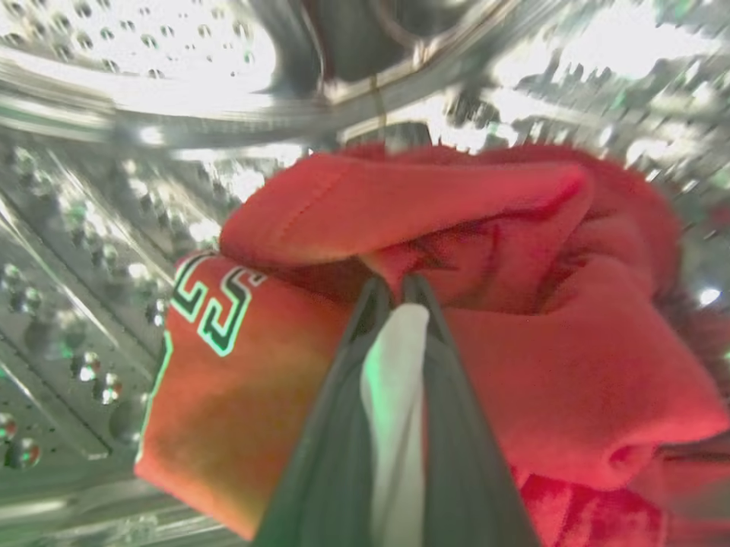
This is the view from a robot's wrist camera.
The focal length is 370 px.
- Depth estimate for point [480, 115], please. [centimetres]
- 29.1 cm
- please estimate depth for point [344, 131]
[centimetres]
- 31.5 cm
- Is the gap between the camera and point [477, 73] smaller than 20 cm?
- No
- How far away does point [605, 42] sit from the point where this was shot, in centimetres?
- 22.7 cm
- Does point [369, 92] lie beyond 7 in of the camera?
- Yes
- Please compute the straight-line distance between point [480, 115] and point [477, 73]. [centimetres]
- 3.2 cm
